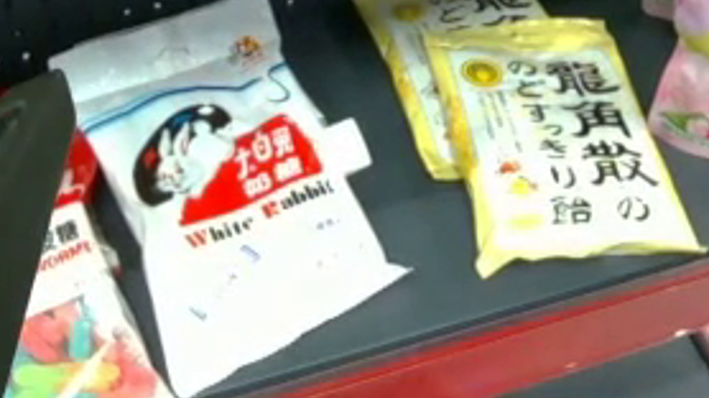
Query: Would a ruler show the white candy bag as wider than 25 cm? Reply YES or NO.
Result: NO
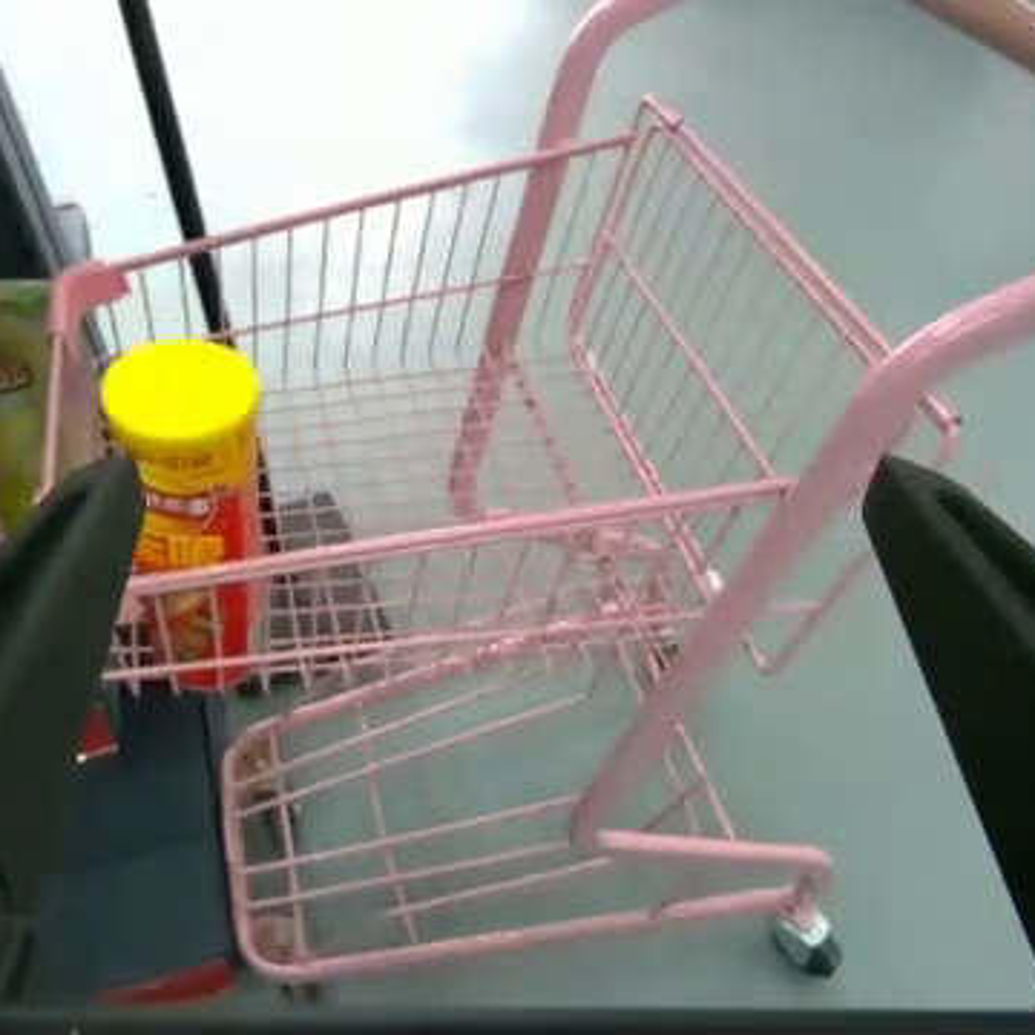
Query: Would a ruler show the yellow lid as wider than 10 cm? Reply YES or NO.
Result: NO
